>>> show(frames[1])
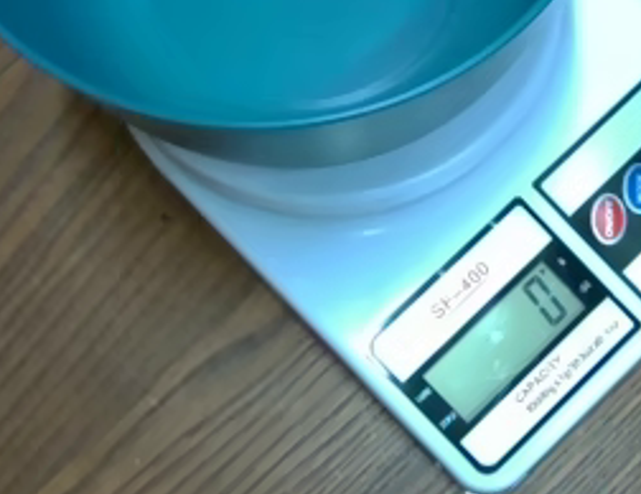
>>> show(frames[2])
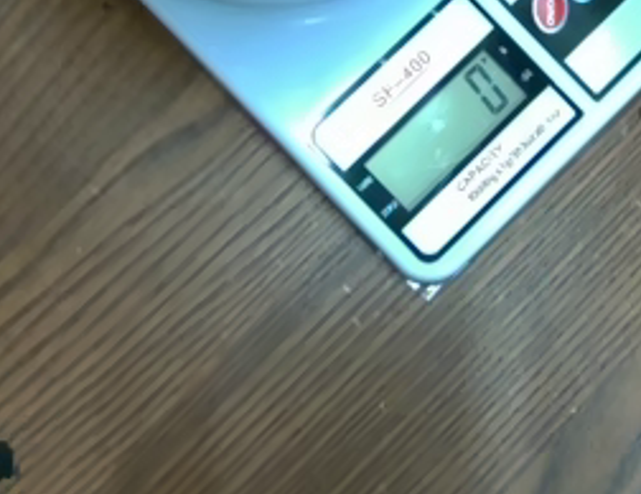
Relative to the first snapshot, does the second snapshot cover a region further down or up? Down
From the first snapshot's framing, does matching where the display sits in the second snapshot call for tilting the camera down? Yes
